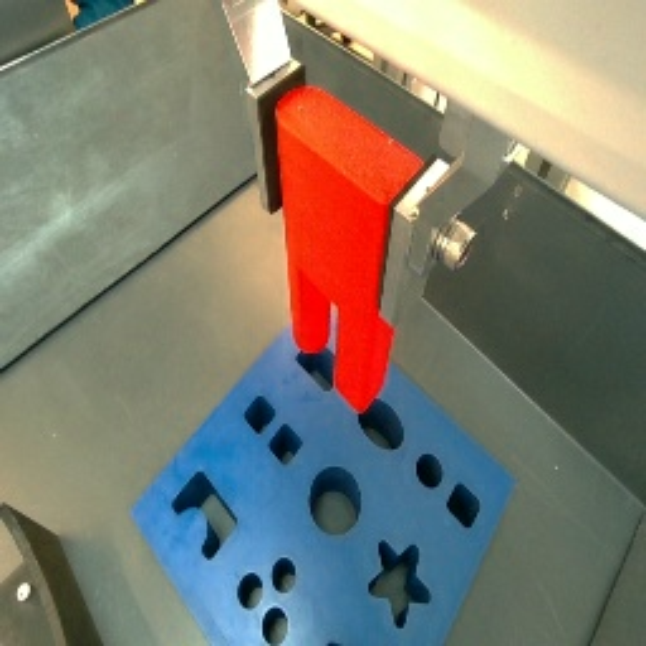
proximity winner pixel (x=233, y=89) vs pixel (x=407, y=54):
pixel (x=407, y=54)
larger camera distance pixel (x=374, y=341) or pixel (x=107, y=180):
pixel (x=107, y=180)
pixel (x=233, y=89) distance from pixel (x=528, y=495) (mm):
541
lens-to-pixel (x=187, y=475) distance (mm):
338
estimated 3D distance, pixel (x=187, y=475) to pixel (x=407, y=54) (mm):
320
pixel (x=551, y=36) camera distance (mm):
63
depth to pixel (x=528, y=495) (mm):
376
